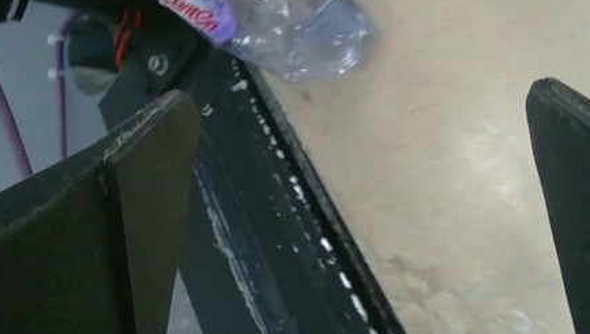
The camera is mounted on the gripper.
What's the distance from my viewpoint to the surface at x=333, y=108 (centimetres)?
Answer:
33.1
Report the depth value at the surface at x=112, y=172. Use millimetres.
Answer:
107
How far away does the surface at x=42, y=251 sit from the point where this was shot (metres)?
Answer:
0.086
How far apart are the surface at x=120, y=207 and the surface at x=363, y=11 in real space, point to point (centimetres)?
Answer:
25.0
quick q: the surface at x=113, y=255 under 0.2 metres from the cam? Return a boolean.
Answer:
true
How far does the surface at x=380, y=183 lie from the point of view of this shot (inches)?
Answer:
11.8
